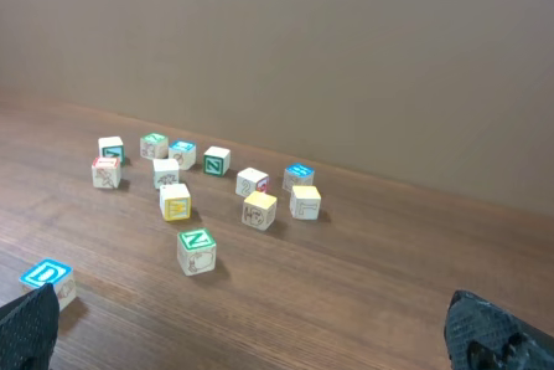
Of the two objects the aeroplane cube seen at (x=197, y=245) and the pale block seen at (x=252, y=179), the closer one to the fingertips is the aeroplane cube.
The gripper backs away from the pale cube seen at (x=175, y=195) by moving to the right.
